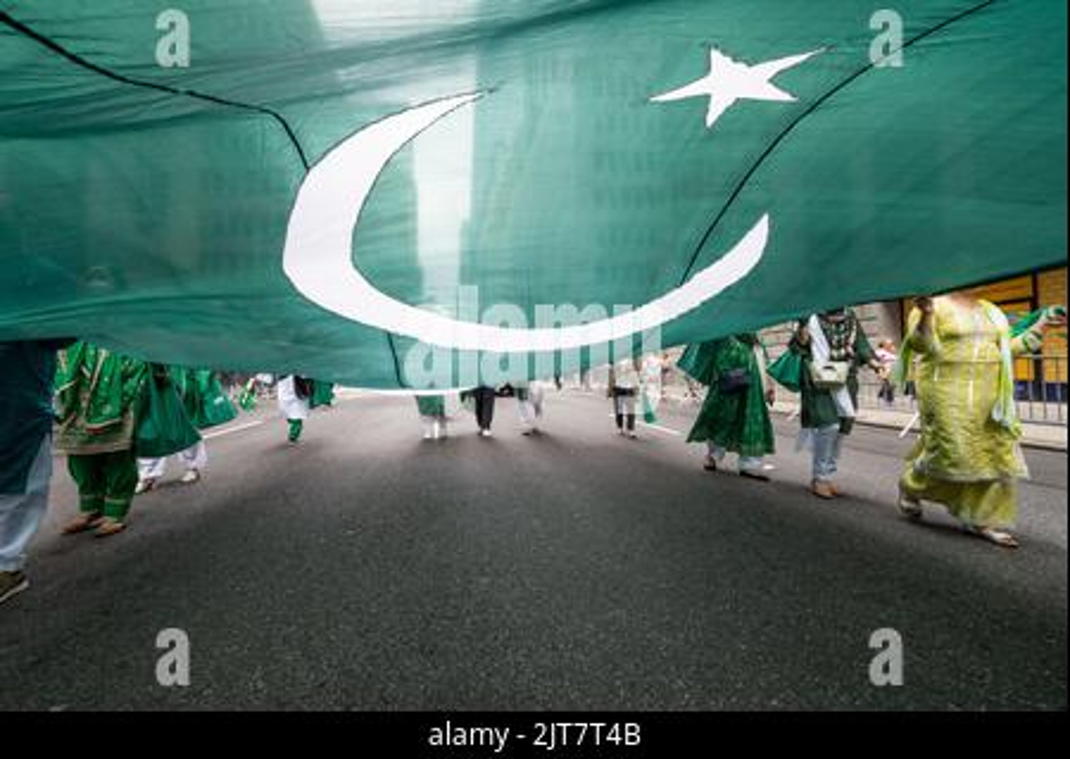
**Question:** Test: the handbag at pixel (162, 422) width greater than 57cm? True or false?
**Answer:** False.

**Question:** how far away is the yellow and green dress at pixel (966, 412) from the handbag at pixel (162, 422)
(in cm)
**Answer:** Estimated: 494cm.

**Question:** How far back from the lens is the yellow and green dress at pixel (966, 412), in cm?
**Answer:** Around 267cm.

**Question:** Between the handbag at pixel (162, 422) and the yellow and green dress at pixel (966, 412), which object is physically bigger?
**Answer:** The yellow and green dress, in real size.

